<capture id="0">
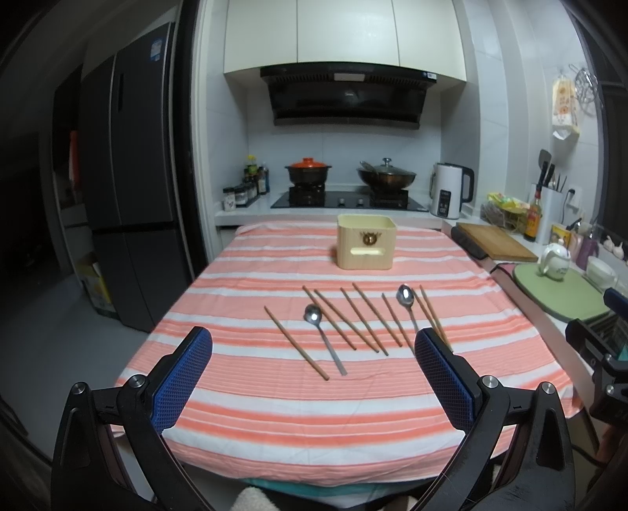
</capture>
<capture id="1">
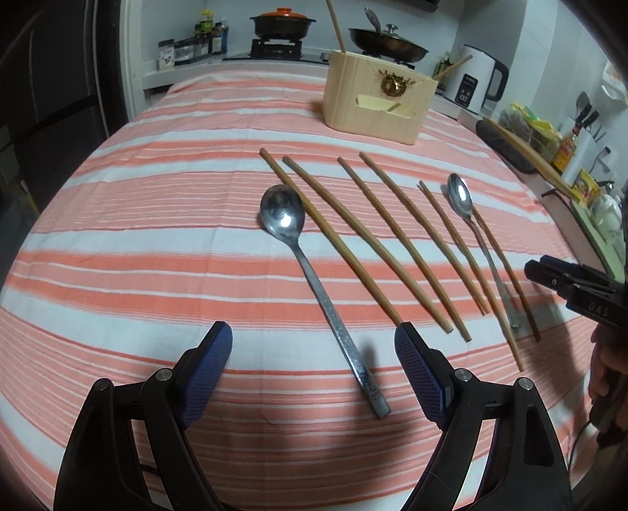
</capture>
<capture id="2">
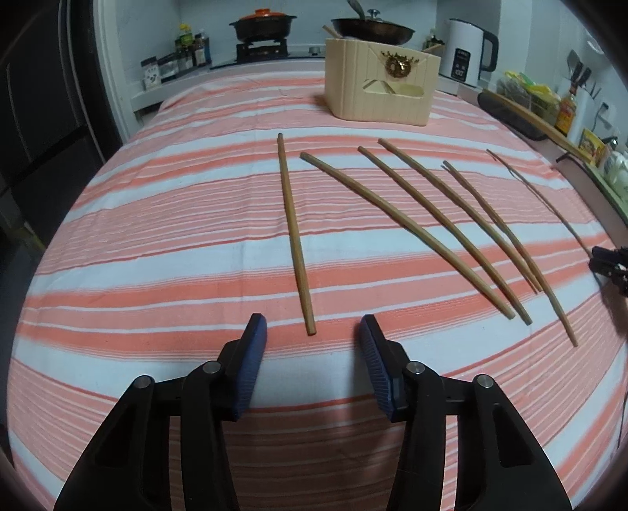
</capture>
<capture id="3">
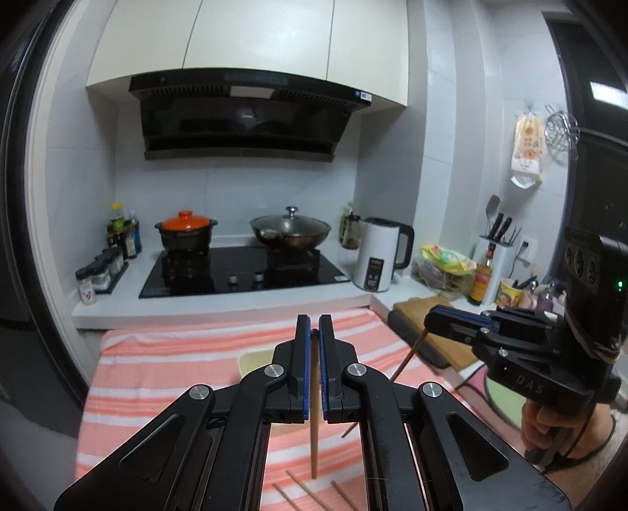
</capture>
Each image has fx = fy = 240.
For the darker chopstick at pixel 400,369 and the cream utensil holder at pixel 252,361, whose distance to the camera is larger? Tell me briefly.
It would be the cream utensil holder.
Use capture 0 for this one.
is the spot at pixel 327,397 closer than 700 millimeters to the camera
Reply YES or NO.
YES
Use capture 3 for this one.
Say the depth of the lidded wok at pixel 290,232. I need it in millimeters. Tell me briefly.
Somewhere near 852 millimeters.
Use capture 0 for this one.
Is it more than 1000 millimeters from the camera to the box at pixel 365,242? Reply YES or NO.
NO
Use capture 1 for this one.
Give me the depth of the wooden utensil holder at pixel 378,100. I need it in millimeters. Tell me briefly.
I'd estimate 290 millimeters.
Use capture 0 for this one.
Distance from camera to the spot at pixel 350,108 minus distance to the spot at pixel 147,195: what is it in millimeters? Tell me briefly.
Just about 206 millimeters.
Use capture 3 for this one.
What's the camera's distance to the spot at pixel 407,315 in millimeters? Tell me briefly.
About 667 millimeters from the camera.
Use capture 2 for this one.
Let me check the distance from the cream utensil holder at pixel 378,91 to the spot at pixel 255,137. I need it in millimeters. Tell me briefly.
Approximately 185 millimeters.
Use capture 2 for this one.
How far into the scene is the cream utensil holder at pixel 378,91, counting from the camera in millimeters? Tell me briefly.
269 millimeters.
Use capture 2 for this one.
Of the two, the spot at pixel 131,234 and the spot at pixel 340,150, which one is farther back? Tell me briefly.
I think the spot at pixel 340,150.
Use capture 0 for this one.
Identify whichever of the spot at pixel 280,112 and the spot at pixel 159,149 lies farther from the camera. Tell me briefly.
That's the spot at pixel 280,112.
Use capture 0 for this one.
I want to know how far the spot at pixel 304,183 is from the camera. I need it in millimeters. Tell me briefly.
That's 1207 millimeters.
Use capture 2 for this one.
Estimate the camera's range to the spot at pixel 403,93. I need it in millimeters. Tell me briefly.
272 millimeters.
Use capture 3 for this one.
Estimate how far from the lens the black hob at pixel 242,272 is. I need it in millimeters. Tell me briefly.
Maybe 886 millimeters.
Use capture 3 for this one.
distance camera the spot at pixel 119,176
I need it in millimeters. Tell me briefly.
Estimated at 828 millimeters.
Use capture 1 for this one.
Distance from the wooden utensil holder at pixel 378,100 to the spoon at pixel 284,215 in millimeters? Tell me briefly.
Looks like 259 millimeters.
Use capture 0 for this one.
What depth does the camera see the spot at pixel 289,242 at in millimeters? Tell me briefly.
862 millimeters or so.
